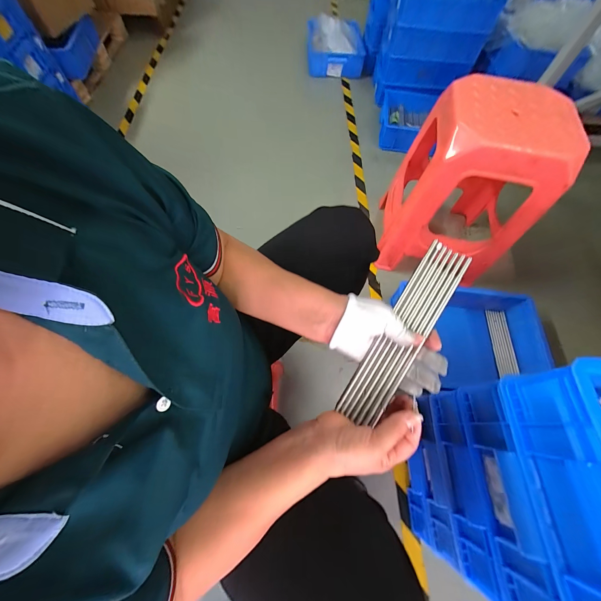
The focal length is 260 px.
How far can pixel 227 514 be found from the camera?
0.267 meters

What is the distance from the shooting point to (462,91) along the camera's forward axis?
0.625 m

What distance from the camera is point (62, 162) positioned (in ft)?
0.453

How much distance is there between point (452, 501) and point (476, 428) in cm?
16.9

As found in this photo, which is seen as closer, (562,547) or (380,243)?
(562,547)

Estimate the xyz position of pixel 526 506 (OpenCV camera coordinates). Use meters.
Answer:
(0.285, 0.259, 0.322)

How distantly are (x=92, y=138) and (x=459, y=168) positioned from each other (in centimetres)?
67.5

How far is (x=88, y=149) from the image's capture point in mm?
149

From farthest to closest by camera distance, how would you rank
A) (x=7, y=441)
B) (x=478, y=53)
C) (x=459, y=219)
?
(x=478, y=53) → (x=459, y=219) → (x=7, y=441)

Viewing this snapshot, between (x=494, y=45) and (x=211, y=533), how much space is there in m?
1.876

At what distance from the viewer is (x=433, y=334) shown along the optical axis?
1.032 feet

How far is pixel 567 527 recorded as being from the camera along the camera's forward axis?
276 mm

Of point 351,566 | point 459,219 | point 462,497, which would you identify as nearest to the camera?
point 351,566

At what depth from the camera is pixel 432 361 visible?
312 millimetres

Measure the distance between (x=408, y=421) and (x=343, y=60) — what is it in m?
1.840

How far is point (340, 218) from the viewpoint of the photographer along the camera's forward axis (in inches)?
16.36

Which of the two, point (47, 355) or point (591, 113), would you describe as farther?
point (591, 113)

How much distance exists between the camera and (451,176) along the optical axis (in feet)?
1.975

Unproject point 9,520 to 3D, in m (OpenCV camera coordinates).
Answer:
(-0.121, 0.091, 0.106)

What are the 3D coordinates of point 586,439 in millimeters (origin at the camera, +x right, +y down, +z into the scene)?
(293, 142, 262)

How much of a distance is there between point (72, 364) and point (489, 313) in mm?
1018

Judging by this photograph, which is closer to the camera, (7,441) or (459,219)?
(7,441)

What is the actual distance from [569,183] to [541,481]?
610 mm
